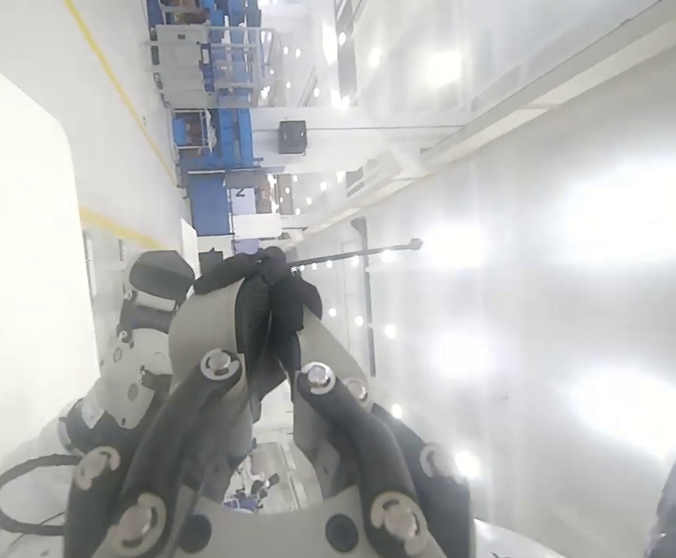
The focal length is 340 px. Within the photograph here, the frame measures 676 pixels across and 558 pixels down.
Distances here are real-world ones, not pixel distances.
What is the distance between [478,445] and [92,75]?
5978 millimetres

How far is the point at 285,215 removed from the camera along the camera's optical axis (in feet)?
22.84

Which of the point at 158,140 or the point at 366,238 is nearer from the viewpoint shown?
the point at 158,140

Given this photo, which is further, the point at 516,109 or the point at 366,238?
the point at 366,238

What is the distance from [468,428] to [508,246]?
255.4cm

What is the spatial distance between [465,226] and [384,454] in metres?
5.46

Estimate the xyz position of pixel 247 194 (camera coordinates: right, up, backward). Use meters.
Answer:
(-1.728, 1.571, -6.155)

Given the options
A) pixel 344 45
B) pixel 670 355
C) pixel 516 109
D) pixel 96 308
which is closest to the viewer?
pixel 96 308

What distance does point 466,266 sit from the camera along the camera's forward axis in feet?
16.96

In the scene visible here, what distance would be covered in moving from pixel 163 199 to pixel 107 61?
1.92 m

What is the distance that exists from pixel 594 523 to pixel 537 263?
2711 mm

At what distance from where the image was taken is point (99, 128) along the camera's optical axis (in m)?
2.41

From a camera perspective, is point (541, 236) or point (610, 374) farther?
point (541, 236)

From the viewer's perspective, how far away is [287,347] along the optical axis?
11.2 centimetres

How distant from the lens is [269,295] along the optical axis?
0.392 ft

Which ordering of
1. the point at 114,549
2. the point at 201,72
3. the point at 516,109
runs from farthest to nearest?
the point at 201,72 > the point at 516,109 > the point at 114,549

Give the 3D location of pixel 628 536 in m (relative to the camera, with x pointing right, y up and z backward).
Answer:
(2.641, -2.416, -3.664)

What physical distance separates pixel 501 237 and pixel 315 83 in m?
4.04

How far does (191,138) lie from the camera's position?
5.18 meters

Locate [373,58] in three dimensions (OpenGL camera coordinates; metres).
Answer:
(0.499, 3.604, -5.918)

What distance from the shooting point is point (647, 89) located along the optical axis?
3595 millimetres

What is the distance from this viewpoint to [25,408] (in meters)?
0.40

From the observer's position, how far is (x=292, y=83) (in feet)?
19.60
